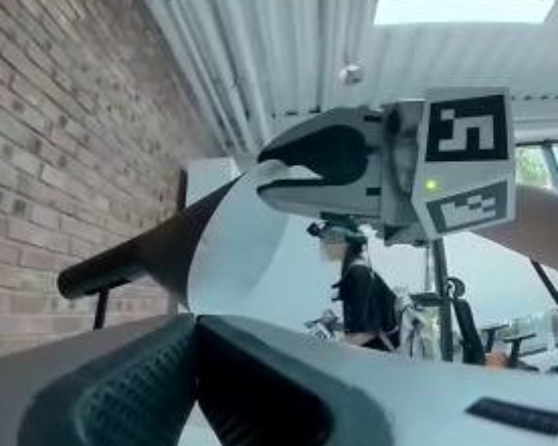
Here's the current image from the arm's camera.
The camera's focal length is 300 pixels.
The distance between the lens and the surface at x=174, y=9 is 4.1 ft.
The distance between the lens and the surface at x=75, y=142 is 2.5 ft.
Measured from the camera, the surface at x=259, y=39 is 6.6 ft away.
